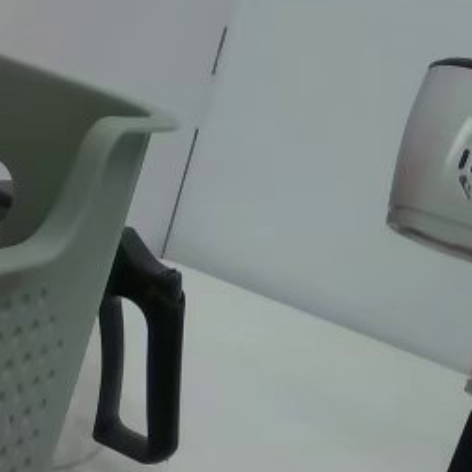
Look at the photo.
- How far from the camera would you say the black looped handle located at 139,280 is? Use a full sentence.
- The distance between the lens and the black looped handle located at 139,280 is 50.6 cm.
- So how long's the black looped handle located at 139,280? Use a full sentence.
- At its longest, the black looped handle located at 139,280 measures roughly 10.0 cm.
